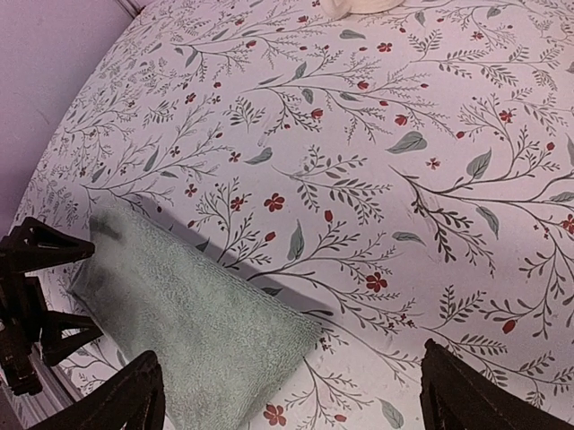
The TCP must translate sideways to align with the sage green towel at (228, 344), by 1.8 in left.
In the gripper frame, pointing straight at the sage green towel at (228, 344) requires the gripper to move down.
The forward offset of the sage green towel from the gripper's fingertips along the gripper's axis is 3.4 in.
